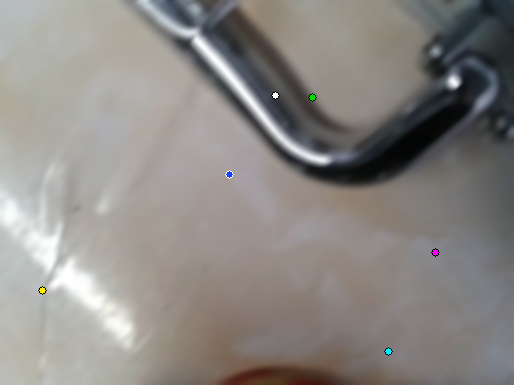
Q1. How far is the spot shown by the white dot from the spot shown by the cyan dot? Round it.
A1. It comes to 6 cm.

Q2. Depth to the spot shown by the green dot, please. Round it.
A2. 9 cm, roughly.

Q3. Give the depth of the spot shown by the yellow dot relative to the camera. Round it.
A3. Approximately 9 cm.

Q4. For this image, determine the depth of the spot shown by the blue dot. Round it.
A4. The camera is 9 cm from the spot shown by the blue dot.

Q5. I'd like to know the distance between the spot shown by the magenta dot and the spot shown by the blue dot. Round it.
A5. Looks like 5 cm.

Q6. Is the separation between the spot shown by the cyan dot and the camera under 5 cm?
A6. No.

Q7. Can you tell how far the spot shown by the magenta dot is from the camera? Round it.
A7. I'd estimate 9 cm.

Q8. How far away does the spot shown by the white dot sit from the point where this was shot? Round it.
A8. Roughly 8 cm.

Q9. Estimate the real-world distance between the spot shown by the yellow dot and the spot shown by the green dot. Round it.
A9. 7 cm or so.

